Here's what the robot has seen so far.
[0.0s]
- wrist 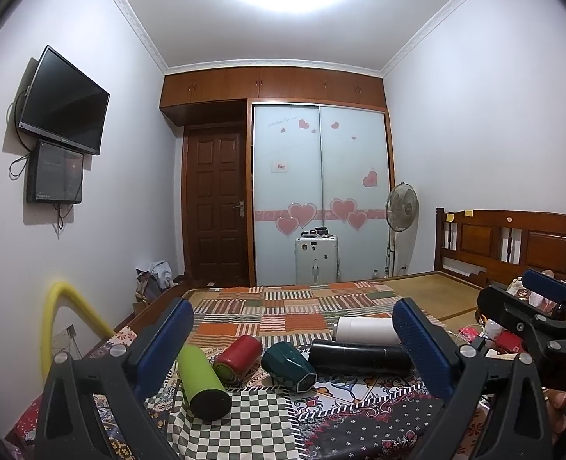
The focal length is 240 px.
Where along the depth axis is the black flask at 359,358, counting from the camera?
36 cm

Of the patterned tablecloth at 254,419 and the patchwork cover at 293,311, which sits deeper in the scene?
the patchwork cover

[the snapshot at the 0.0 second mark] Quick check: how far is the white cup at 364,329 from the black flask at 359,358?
8 cm

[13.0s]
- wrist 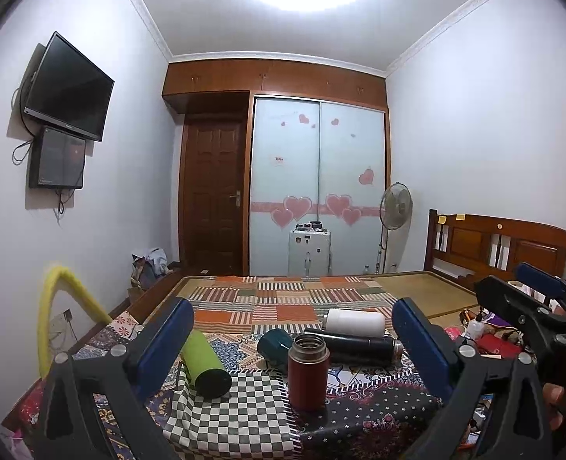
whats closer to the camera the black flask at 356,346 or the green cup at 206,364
the green cup

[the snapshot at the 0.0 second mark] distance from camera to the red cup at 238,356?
39 cm

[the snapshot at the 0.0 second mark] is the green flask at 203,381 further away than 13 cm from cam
yes

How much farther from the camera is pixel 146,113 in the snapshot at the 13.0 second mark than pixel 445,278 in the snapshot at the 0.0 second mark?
40 cm

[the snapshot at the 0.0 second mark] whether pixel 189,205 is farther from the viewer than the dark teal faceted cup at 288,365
yes

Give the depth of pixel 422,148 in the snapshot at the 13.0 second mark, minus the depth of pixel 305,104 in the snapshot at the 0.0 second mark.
-47 cm

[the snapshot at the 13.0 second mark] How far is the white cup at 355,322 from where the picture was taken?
48 cm

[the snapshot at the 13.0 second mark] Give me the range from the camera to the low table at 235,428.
25 cm

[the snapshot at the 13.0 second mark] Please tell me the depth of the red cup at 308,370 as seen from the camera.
29 cm

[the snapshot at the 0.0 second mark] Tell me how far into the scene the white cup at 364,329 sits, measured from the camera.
42 cm

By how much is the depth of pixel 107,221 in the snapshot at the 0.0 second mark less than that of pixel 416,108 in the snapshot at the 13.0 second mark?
42 cm

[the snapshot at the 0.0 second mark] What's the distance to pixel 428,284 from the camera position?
137 cm

